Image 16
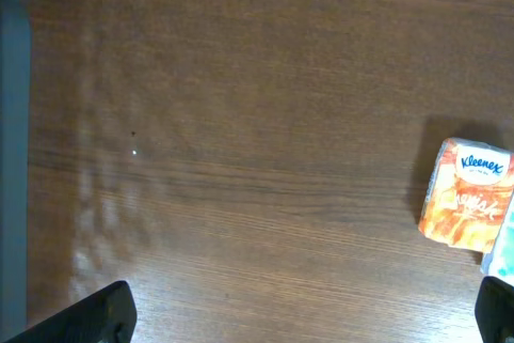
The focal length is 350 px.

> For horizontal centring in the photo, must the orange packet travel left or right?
Left
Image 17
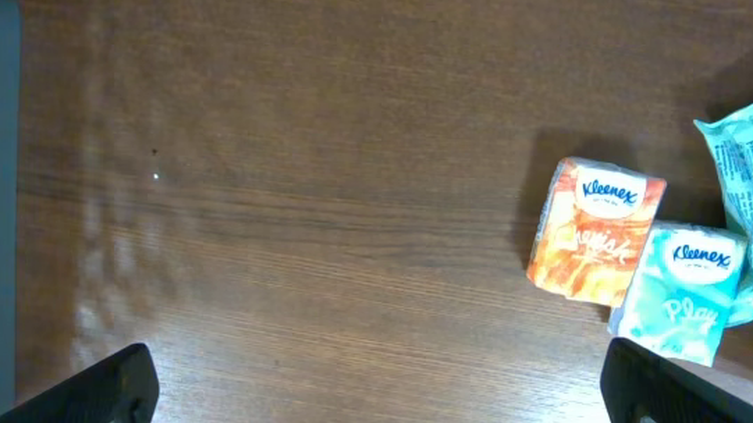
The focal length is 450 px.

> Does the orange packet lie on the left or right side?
Right
